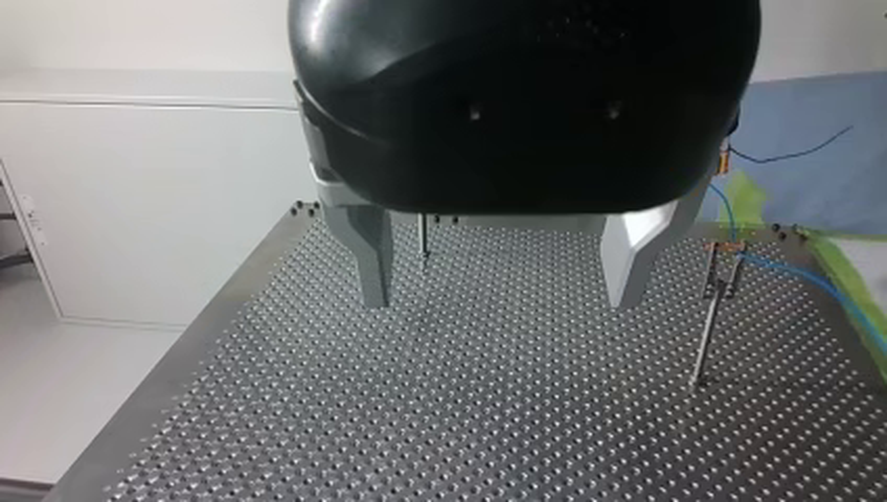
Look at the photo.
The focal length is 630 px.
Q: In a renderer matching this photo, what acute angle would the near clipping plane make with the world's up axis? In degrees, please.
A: 30°
